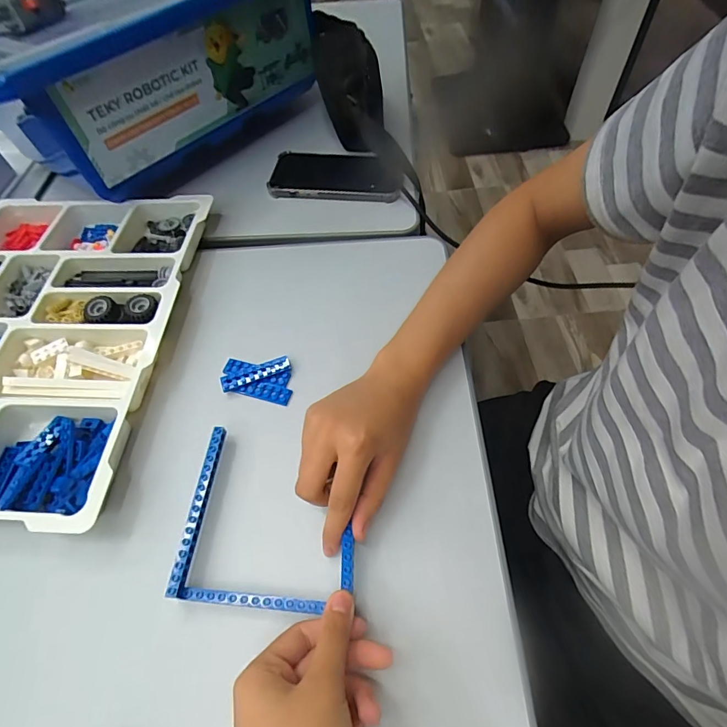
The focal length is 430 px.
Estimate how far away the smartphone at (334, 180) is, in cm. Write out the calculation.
Edge pixels: (269, 177), (401, 183)
True span parallel to the image plane ≈ 16.7 cm
Apparent span = sqrt((401 - 269)^2 + (183 - 177)^2) = 132 px
Distance from the camera = focal length * true span / apparent span = 430 * 16.7 / 132 = 54.4 cm
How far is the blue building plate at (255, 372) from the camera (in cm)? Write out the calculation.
Edge pixels: (220, 379), (289, 358)
True span parallel to the image plane ≈ 6.7 cm
Apparent span = sqrt((289 - 220)^2 + (379 - 358)^2) = 72 px
Distance from the camera = focal length * true span / apparent span = 430 * 6.7 / 72 = 40.0 cm
